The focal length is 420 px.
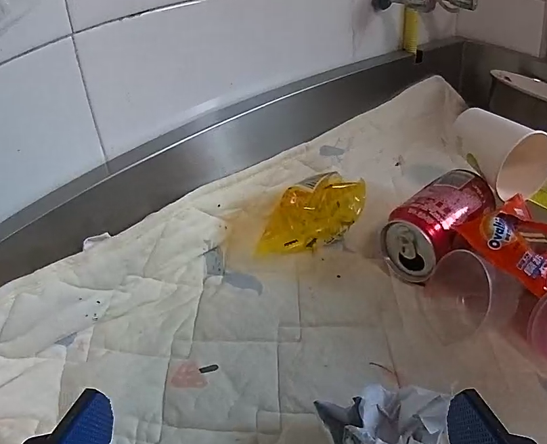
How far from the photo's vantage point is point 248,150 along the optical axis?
1.255 ft

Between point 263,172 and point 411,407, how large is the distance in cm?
26.4

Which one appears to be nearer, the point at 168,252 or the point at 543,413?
the point at 543,413

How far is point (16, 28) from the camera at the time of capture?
0.717ft

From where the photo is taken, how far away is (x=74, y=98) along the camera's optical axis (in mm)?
272

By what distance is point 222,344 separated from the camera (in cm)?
29.8

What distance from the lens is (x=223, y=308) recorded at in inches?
12.87

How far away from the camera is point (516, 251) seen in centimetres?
26.2

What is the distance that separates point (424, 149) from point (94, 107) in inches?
16.25

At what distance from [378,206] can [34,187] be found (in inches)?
12.75

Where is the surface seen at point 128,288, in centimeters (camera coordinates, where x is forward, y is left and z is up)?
(31.6, 11.5, -5.1)

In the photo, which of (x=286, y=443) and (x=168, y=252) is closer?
(x=286, y=443)

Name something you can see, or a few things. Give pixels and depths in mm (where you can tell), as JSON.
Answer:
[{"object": "crinkly yellow plastic wrapper", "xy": [314, 214], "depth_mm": 352}, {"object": "stainless steel counter", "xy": [158, 148], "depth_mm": 322}, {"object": "red soda can", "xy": [439, 231], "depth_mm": 295}, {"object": "clear plastic cup", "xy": [470, 299]}, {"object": "white paper cup", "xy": [514, 153], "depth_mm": 318}, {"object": "shiny orange Ovaltine wrapper", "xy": [527, 245], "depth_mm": 273}]

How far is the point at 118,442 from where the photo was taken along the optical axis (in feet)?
0.758

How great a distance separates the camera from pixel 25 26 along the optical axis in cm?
22.2

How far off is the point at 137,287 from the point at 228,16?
0.247 meters

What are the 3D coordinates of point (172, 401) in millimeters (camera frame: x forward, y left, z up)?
(258, 70, -120)

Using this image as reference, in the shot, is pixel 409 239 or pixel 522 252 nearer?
pixel 522 252
